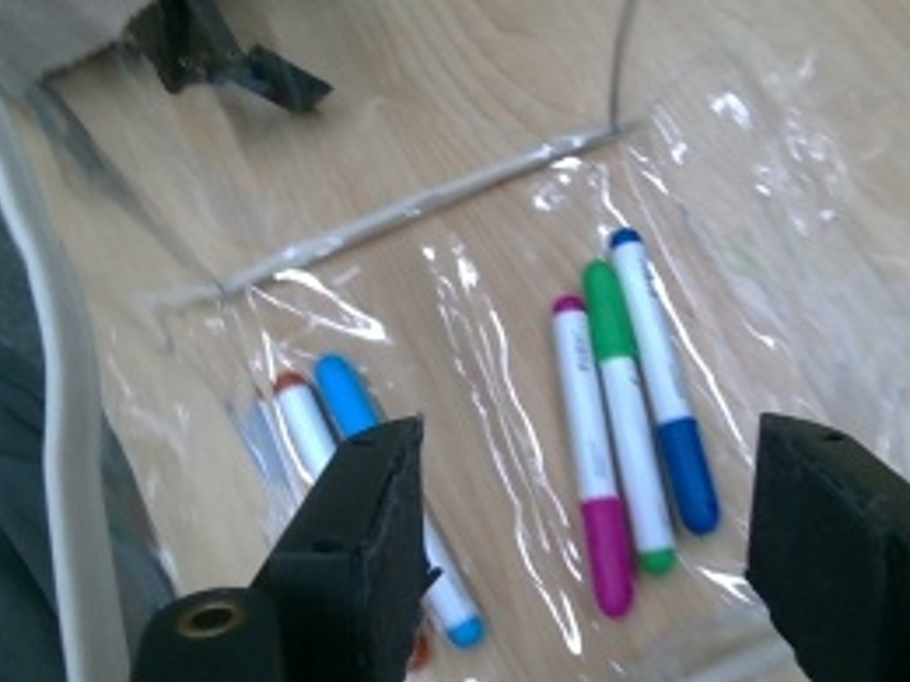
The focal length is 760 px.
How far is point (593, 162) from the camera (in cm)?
35.6
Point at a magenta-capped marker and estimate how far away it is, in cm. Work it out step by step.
Pixel: (603, 515)
Edge pixels: (570, 294), (620, 616)
Span in pixels = √((620 − 570)² + (616 − 294)²) = 326 px
Real span ≈ 13.4 cm
Depth = focal length × real span ÷ span in pixels = 760 × 13.4 ÷ 326 = 31.2 cm
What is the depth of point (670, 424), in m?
0.31
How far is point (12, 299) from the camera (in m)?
1.08
